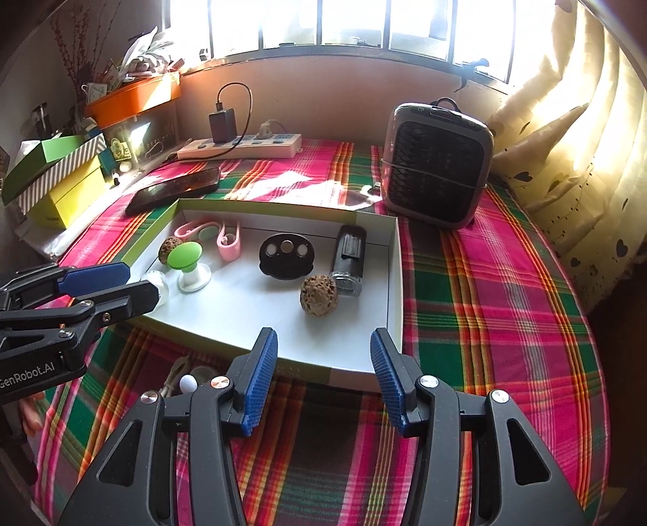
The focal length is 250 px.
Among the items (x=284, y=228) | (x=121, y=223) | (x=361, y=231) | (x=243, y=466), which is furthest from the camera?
(x=121, y=223)

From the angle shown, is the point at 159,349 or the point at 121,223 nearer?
the point at 159,349

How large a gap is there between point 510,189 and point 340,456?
0.555 m

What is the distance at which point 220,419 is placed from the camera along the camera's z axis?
63 mm

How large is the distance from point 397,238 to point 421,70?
0.425 meters

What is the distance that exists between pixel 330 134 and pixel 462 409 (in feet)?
1.831

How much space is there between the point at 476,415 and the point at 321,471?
101mm

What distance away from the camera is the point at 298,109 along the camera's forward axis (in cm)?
47.2

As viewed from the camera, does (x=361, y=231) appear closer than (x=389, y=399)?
No

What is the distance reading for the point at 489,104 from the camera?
341 mm

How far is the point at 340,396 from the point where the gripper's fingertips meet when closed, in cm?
4.8

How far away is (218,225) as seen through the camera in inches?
9.47

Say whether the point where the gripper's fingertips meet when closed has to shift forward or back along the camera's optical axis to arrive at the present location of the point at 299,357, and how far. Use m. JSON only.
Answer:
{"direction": "forward", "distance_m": 0.034}

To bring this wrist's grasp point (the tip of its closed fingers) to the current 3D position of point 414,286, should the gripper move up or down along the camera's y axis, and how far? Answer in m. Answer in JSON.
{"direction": "up", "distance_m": 0.024}

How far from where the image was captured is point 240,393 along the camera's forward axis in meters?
0.073

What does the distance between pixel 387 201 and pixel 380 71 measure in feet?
1.117

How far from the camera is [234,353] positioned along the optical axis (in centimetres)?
13.8

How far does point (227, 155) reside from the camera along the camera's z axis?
408 millimetres

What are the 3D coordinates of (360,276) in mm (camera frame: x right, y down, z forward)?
(29, 4, 190)

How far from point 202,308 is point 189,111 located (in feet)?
1.998

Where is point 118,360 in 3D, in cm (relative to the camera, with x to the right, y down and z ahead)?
(-17.1, 7.5, 14.8)

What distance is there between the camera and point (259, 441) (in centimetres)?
12.4

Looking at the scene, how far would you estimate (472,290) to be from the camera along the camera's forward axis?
0.205 metres

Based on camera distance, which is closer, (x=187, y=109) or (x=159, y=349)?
(x=159, y=349)

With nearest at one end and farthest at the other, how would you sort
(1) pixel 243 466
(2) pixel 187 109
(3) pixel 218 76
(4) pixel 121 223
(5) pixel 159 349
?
1. (1) pixel 243 466
2. (5) pixel 159 349
3. (4) pixel 121 223
4. (3) pixel 218 76
5. (2) pixel 187 109

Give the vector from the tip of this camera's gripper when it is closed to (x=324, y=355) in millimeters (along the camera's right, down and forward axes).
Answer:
(1, 21, 35)

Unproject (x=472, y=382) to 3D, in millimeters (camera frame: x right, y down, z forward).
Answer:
(111, 82, 146)
